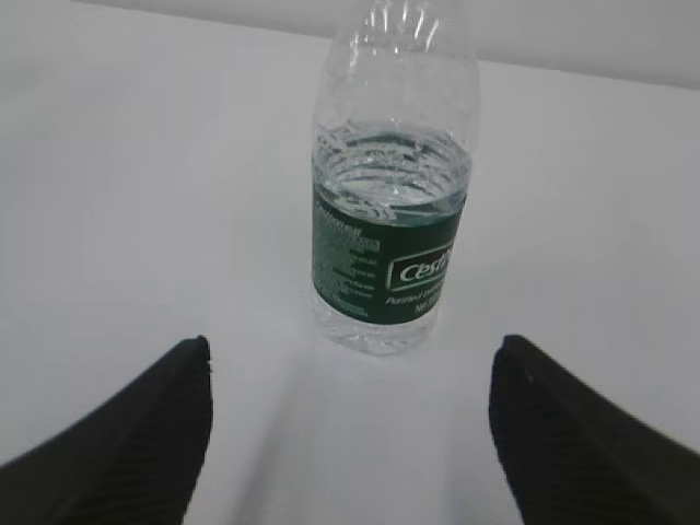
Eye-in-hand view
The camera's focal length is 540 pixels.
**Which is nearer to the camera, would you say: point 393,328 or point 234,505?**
point 234,505

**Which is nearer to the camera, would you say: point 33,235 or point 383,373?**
point 383,373

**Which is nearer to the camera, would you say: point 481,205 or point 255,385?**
point 255,385

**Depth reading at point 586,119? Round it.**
Approximately 42 cm.

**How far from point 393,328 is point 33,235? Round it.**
Estimated: 20 cm.

